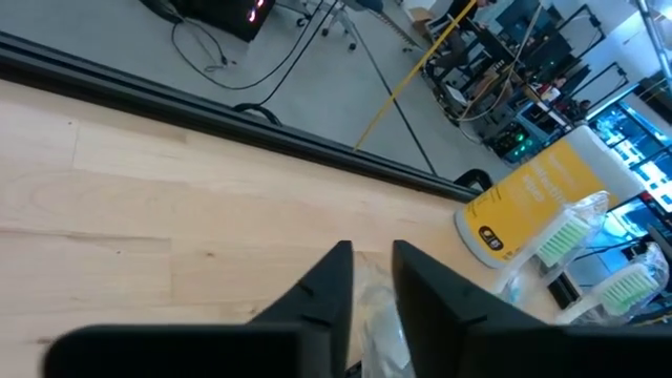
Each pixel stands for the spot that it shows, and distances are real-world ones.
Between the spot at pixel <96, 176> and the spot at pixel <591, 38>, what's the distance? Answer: 555.2 centimetres
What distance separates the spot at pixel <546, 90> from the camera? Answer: 432.1 centimetres
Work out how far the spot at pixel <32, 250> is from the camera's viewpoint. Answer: 18.0 centimetres
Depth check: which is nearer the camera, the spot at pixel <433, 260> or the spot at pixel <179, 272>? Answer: The spot at pixel <433, 260>
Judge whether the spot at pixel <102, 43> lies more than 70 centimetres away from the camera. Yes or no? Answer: Yes
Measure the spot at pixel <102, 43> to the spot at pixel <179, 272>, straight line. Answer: 172.4 centimetres
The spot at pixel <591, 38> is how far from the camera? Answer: 422.2 centimetres
